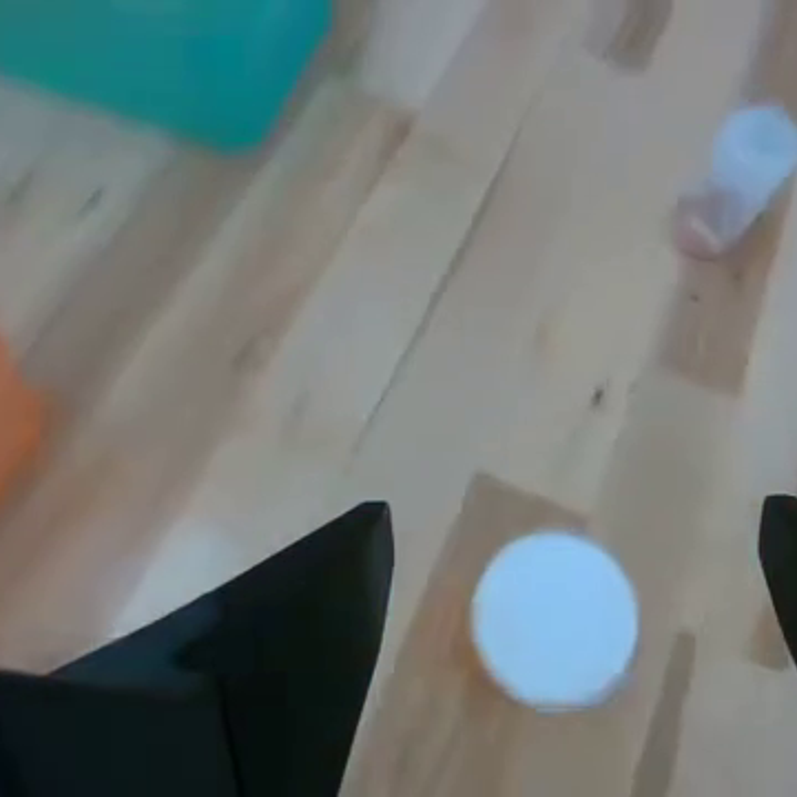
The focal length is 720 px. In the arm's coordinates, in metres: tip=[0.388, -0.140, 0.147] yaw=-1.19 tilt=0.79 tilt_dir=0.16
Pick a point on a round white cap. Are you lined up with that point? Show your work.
Round white cap: pixel (556, 601)
Going straight down, the gripper lands at: (476, 611)
Offset right in the image ≈ 0.021 m
Offset up in the image ≈ 0.002 m
Image right, in the arm's axes = (cos(yaw), sin(yaw)) = (cos(-1.19), sin(-1.19)) = (0.372, -0.928)
Image up, in the arm's axes = (-sin(yaw), cos(yaw)) = (0.928, 0.372)
Move = offset right × image right + offset up × image up = 0.021 × (0.372, -0.928) + 0.002 × (0.928, 0.372) = (0.010, -0.019) m
Target = tip + move = (0.388, -0.140) + (0.010, -0.019) = (0.398, -0.159) m
Distance to move = √(0.010² + (-0.019)²) = 0.021 m
Lined up (within 0.02 m)? 0.021 ≥ 0.02, so no
